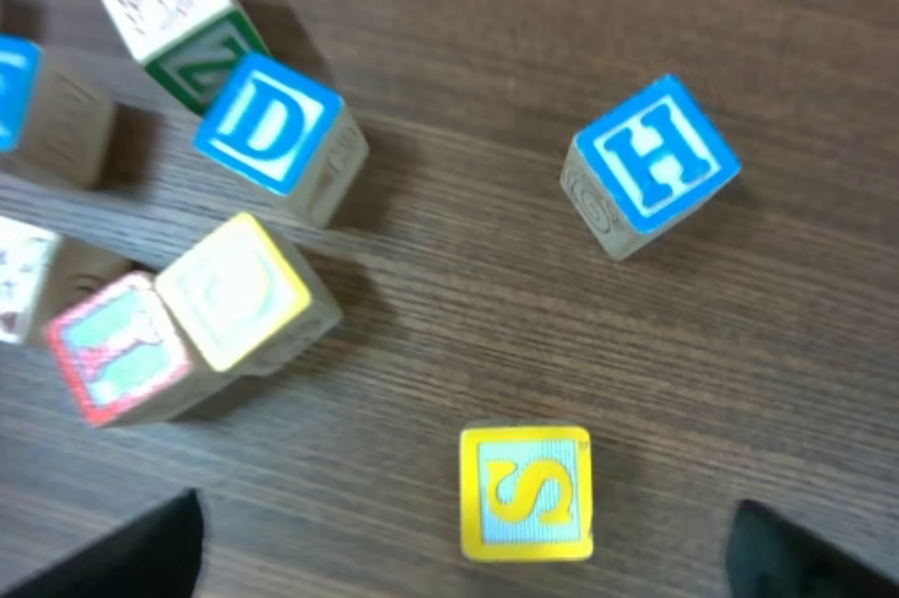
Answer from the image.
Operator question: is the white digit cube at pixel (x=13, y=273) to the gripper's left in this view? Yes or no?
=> Yes
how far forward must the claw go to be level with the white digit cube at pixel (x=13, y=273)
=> About 62 millimetres
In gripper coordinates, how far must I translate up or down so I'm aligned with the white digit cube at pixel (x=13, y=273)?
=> 22 millimetres up
